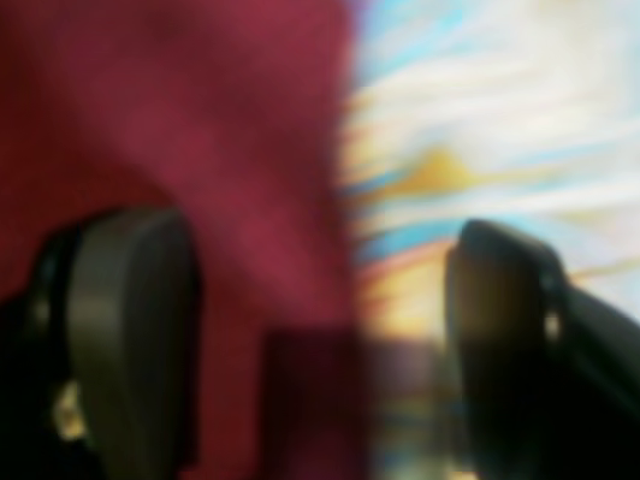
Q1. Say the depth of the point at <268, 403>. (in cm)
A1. 11.9

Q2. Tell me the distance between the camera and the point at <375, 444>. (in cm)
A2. 12.7

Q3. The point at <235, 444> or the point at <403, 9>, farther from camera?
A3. point at <403, 9>

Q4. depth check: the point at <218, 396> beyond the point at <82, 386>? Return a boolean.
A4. True

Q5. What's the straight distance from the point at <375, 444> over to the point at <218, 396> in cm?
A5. 3.3

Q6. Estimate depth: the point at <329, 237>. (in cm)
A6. 13.6

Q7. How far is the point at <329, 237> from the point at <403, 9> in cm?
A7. 5.0

